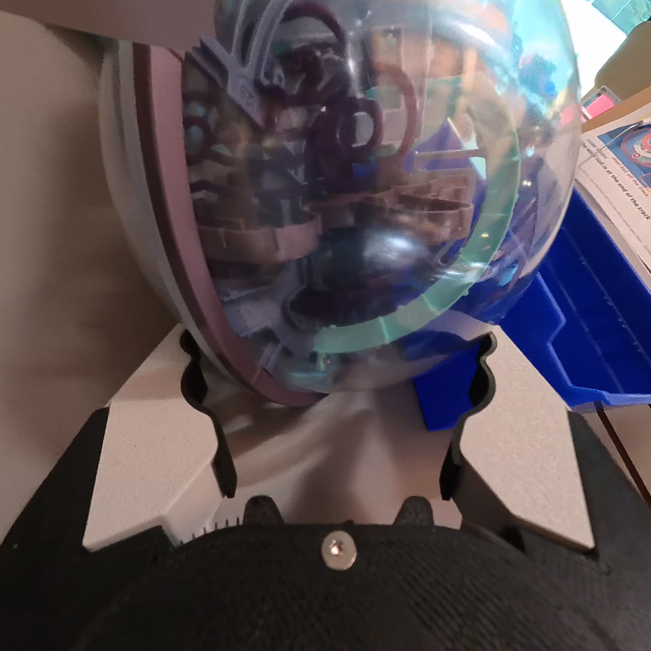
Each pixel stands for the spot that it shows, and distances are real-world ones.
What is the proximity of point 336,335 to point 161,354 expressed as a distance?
59 mm

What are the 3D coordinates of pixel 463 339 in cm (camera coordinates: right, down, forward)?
(4.7, 0.5, 10.0)

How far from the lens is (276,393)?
102 mm

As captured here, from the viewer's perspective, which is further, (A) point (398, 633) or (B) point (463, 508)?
(B) point (463, 508)

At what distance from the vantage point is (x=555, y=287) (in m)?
0.301

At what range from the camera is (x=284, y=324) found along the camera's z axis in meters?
0.086

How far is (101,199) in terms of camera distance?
0.547ft

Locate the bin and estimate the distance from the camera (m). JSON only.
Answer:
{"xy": [587, 290], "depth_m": 0.280}

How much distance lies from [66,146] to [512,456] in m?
0.244

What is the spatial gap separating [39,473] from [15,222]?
109 mm

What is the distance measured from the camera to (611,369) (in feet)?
0.834

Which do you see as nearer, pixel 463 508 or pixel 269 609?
pixel 269 609

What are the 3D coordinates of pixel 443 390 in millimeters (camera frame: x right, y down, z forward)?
(73, 40, 182)

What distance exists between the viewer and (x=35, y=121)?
172mm

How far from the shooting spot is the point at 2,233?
0.450 feet

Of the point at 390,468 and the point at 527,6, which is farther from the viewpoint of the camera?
the point at 390,468

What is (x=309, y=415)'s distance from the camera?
0.526ft

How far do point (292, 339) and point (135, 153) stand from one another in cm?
5.3
